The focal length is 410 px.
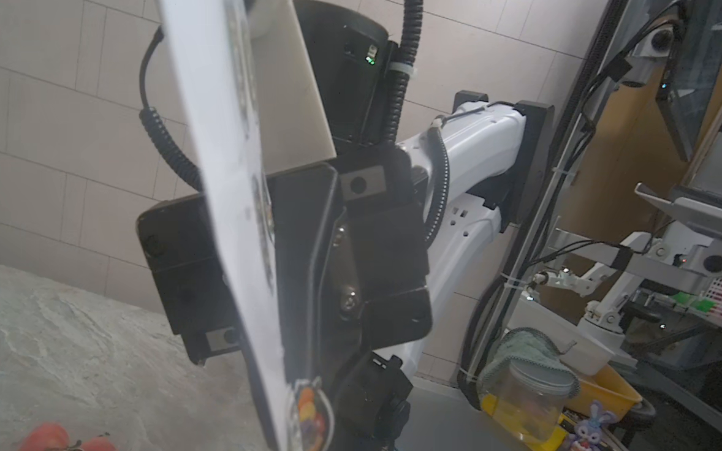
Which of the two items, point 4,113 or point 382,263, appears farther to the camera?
point 4,113

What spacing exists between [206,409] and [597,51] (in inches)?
27.79

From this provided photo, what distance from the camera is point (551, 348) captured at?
678 mm

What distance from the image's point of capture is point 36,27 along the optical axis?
610mm

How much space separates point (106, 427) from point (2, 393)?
0.119m

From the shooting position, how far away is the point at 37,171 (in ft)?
2.112

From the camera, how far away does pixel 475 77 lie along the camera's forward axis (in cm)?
69.4

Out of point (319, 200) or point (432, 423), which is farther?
point (432, 423)

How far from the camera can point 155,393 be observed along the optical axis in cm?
45.6

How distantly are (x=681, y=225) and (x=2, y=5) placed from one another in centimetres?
104.9

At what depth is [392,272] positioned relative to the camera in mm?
162

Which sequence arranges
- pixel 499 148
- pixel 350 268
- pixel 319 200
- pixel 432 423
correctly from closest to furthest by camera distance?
pixel 319 200
pixel 350 268
pixel 499 148
pixel 432 423

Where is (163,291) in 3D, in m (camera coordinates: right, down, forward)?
(-0.079, 0.025, 0.152)

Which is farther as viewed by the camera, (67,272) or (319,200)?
(67,272)

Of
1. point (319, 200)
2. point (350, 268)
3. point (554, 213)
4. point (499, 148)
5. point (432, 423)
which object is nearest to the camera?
point (319, 200)

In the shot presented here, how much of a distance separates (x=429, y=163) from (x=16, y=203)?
731 mm

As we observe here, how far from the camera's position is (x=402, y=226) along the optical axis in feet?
0.532

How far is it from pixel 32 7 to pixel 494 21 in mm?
707

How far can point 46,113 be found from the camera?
631mm

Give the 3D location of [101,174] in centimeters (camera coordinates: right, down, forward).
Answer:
(-44.7, -8.1, 65.7)

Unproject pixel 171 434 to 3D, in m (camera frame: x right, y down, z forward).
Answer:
(-0.208, 0.216, 0.405)

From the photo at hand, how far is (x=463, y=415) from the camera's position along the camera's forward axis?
2.178ft

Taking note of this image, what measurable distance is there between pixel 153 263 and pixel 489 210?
0.355 metres
